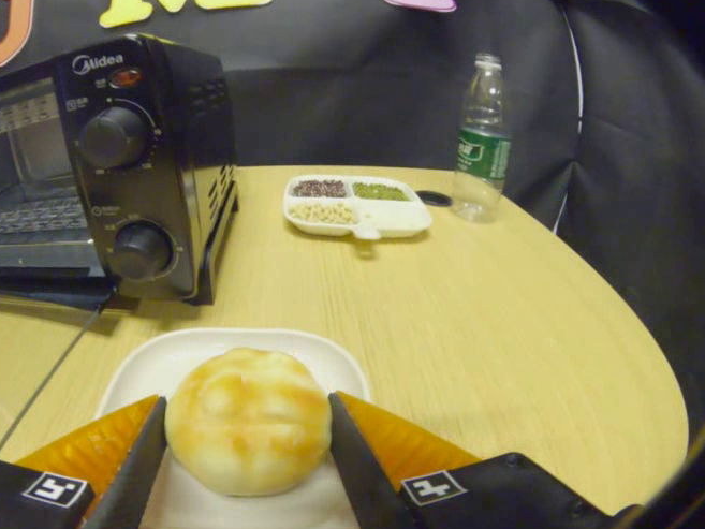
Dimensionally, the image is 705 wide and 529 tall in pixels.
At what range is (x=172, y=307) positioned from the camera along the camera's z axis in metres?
0.222

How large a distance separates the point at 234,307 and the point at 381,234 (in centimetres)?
17.0

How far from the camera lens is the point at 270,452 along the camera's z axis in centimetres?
9.9

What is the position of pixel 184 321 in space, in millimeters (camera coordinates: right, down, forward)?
(-114, 46, 213)

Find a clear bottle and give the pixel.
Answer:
(481, 143)

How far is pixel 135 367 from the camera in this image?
16.4 cm

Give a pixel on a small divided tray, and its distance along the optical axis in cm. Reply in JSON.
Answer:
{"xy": [357, 205], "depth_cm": 37.8}

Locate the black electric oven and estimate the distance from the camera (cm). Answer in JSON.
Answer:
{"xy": [156, 153], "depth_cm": 15.0}

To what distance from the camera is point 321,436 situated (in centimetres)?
11.5

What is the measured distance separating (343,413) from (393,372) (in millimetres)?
74

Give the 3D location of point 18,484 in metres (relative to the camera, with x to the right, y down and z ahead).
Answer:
(-0.074, 0.065, 0.034)

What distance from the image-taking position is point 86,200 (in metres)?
0.155

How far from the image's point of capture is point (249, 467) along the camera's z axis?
0.094 m

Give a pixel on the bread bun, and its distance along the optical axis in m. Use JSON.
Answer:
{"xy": [248, 420], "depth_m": 0.105}

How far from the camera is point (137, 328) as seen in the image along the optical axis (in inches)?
7.81

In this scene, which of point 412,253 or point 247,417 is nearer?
point 247,417

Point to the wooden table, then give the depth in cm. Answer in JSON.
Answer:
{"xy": [499, 336], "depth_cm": 23.2}

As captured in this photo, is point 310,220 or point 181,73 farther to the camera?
point 310,220

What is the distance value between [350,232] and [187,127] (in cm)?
19.9

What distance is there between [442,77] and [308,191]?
450 millimetres

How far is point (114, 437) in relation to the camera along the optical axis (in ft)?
0.273

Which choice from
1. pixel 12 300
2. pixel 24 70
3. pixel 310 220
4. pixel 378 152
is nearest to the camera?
pixel 24 70

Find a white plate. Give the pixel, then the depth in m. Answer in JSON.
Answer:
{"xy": [204, 349], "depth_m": 0.189}
